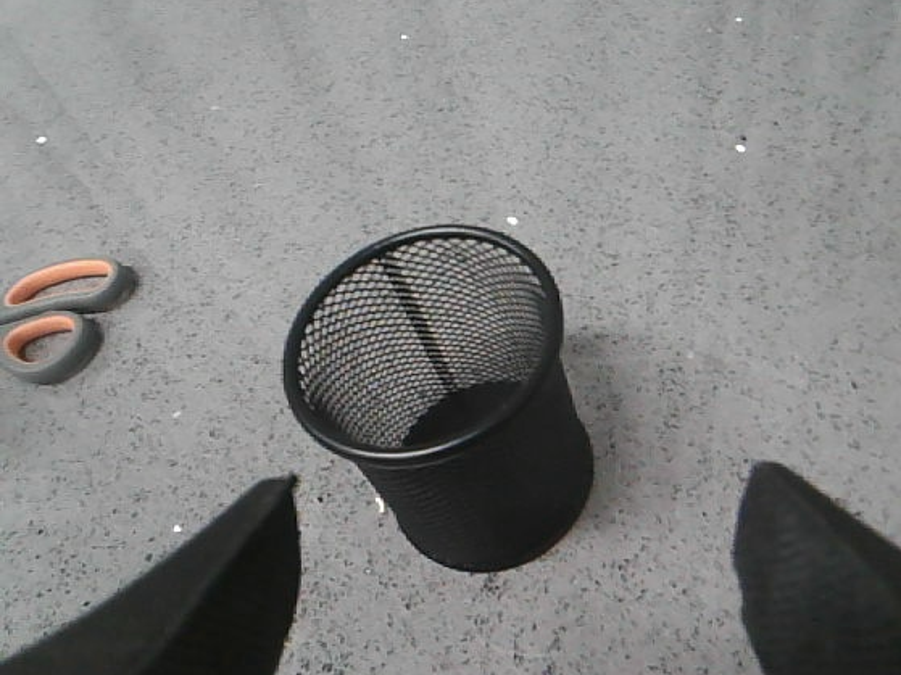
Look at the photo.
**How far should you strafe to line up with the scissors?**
Left 26.0 cm

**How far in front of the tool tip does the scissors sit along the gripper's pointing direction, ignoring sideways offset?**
About 30.4 cm

